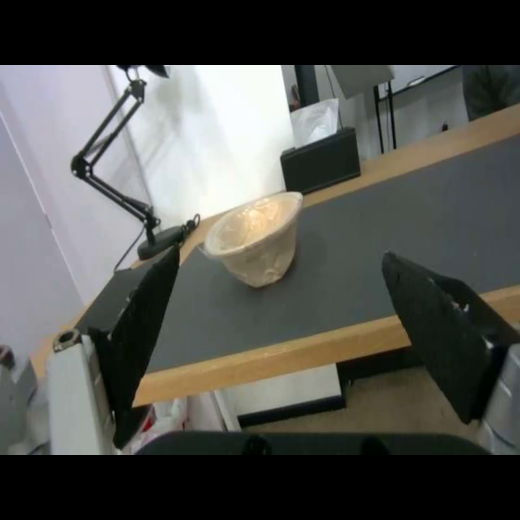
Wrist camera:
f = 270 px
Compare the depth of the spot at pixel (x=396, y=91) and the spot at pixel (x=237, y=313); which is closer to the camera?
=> spot at pixel (x=237, y=313)
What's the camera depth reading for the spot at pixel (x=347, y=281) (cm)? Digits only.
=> 33.1
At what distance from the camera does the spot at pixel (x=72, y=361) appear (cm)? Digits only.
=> 7.0
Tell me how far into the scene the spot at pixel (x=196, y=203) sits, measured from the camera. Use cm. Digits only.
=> 92.3
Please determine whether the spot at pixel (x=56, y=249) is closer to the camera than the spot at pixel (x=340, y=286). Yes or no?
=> no
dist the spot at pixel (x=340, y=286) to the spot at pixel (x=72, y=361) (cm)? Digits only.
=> 29.9
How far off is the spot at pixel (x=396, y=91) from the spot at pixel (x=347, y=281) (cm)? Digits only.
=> 266.8
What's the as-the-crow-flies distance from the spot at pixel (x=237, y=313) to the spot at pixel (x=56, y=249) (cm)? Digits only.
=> 98.9
